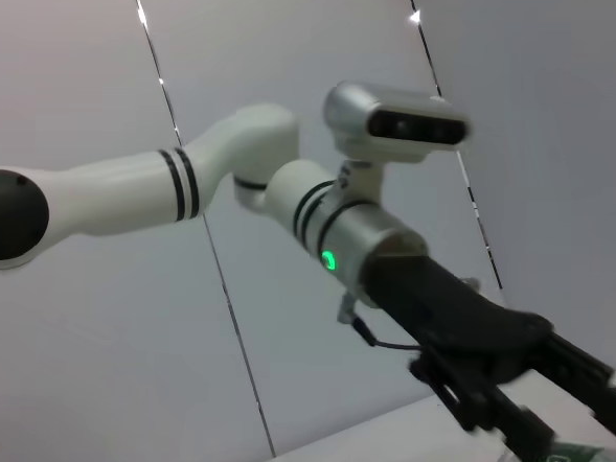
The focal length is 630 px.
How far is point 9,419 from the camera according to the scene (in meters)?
0.781

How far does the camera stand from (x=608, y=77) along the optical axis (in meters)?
0.666

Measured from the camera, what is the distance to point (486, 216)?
94.5cm

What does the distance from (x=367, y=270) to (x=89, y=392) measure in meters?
0.521

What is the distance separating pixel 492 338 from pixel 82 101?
671mm

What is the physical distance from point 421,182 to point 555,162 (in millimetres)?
224

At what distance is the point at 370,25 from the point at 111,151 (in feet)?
1.391

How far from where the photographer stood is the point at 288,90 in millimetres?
923

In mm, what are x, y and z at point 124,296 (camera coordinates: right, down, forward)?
(-242, 86, 839)

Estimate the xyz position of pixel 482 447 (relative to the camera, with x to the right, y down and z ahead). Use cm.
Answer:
(18.2, 22.6, 66.2)

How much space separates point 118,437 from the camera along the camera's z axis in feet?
2.676

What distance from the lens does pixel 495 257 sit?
0.958 m

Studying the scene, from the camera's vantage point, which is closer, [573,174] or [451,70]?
[573,174]

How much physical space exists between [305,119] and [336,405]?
1.355ft

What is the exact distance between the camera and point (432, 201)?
3.144 feet

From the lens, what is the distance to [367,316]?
0.924m

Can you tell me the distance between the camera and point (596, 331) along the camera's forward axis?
0.791 metres

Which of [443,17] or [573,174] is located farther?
[443,17]

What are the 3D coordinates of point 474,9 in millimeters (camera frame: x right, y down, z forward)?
(219, -292, 845)

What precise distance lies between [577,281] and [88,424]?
0.642 m
